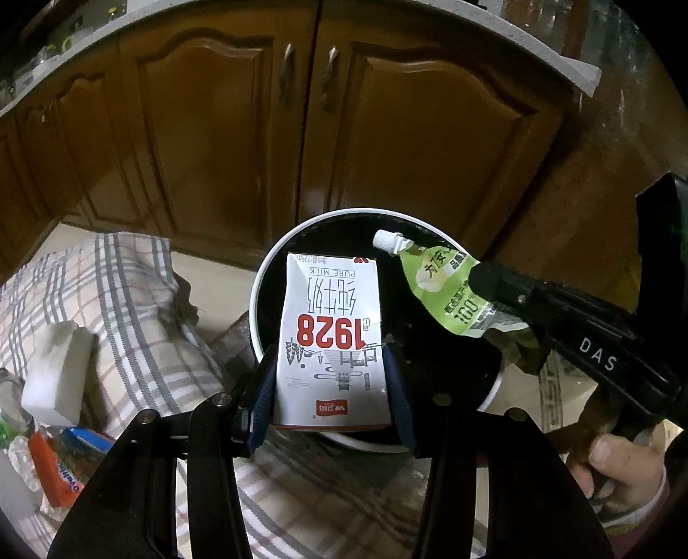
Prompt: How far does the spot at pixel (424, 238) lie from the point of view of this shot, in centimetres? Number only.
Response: 24.2

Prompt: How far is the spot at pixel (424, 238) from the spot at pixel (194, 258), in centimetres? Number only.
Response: 82.0

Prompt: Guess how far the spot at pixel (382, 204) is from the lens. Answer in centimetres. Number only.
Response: 52.9

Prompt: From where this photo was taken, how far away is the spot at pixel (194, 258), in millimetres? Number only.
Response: 836

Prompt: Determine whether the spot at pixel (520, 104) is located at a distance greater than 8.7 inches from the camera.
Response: Yes

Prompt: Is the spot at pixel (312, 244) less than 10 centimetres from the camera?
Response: No

